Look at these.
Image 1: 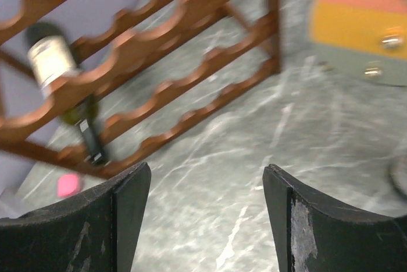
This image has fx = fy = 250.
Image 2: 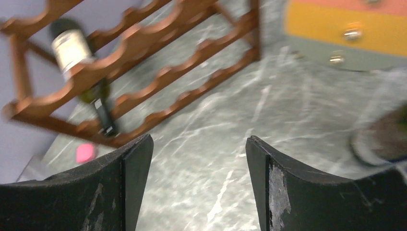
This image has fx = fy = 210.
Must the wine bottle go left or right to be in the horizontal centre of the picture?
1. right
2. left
1. right
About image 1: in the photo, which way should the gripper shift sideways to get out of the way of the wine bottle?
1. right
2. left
1. right
